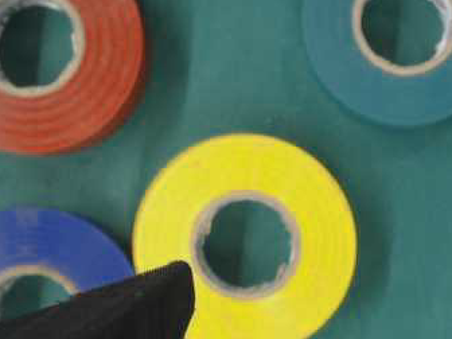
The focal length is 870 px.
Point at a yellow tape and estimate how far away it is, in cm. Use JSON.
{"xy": [262, 320], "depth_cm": 29.2}
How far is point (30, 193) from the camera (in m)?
0.30
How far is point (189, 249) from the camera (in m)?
0.29
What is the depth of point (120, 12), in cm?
28.3
